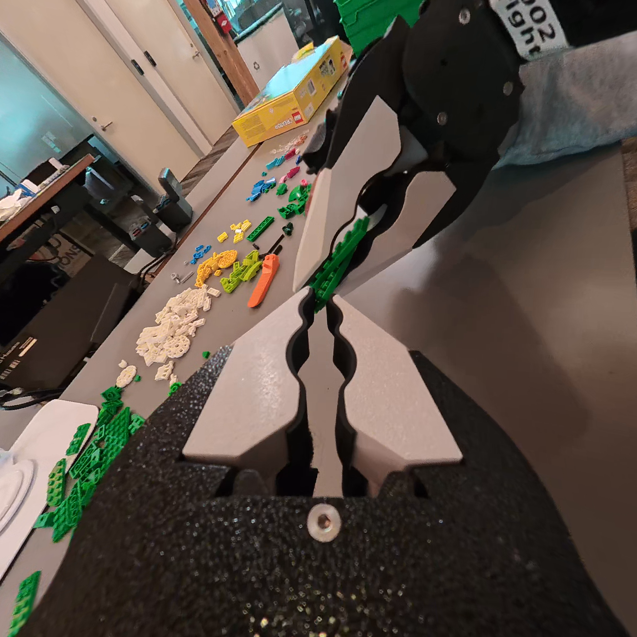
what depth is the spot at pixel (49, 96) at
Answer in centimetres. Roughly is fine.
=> Approximately 302 cm
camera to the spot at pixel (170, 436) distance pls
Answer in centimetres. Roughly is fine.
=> Approximately 7 cm
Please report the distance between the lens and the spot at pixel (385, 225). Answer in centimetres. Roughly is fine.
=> Approximately 16 cm
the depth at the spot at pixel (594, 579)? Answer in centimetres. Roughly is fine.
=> Approximately 11 cm
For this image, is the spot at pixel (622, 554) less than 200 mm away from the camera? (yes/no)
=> Yes
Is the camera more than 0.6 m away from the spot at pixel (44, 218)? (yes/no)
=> Yes
